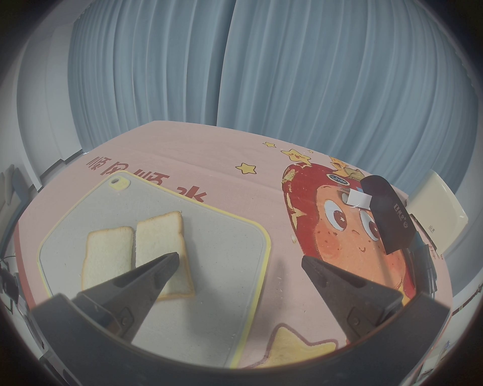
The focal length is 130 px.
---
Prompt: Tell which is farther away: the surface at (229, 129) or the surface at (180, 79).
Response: The surface at (180, 79)

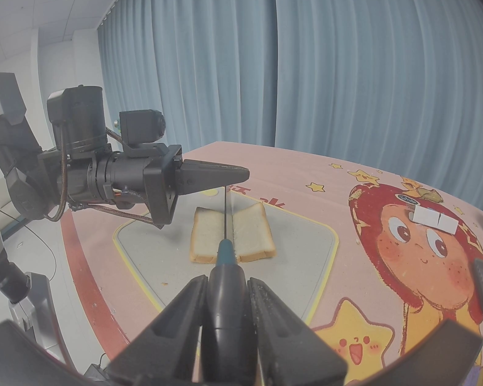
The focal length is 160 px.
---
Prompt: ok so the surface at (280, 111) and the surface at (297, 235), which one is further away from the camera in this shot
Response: The surface at (280, 111)

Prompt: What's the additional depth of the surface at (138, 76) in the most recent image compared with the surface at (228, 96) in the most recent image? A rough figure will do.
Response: Approximately 13 inches

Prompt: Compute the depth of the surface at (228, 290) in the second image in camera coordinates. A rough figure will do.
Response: Approximately 3 inches

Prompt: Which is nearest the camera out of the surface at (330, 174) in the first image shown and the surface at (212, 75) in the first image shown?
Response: The surface at (330, 174) in the first image shown

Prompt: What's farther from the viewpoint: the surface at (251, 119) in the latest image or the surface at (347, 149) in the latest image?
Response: The surface at (251, 119) in the latest image

